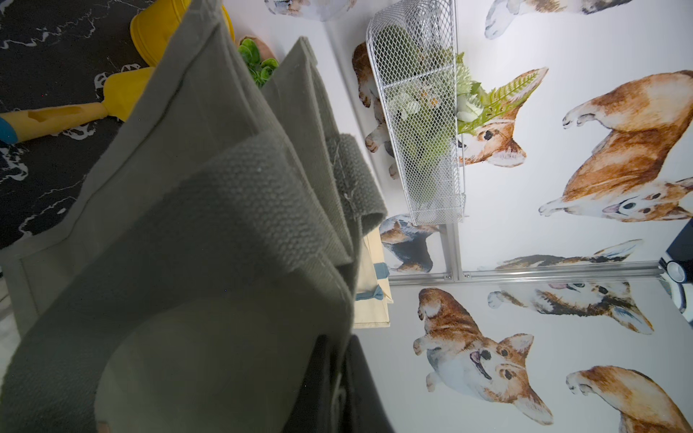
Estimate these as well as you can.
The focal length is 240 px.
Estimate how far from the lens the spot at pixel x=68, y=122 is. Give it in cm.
27.1 centimeters
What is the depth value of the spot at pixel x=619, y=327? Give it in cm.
66.6 centimeters
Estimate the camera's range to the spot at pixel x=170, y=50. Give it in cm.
8.3 centimeters
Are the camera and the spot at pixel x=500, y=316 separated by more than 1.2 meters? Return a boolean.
False
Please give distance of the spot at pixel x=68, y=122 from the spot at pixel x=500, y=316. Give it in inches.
41.7 inches
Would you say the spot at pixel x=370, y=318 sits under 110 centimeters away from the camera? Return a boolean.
True
